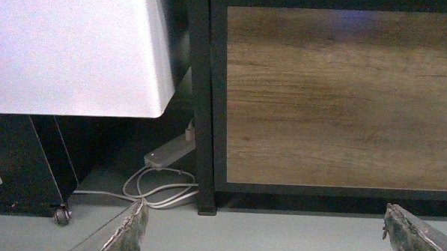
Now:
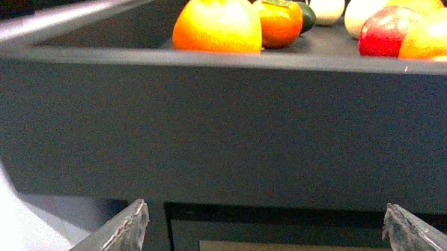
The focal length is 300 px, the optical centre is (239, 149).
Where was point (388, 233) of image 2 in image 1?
on the gripper
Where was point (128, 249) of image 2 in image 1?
on the gripper
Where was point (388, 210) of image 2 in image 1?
on the gripper
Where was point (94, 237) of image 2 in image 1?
on the gripper
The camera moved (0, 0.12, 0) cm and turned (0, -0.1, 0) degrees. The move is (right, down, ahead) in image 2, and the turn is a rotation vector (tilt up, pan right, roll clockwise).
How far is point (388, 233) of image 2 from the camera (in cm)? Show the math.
In image 1: it moves with the camera, so can't triangulate
Depth ≈ 9.9 cm
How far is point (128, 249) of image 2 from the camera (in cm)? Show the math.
In image 1: it moves with the camera, so can't triangulate
Depth ≈ 8.6 cm
